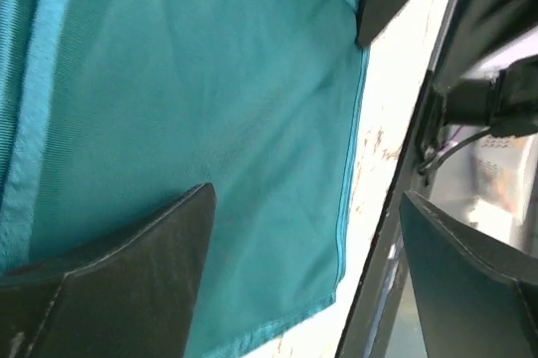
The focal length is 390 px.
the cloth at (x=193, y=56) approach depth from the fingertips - 0.050 m
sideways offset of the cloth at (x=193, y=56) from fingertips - Left by 0.046 m
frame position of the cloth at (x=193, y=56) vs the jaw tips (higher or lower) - Higher
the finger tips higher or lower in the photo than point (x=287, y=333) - Higher
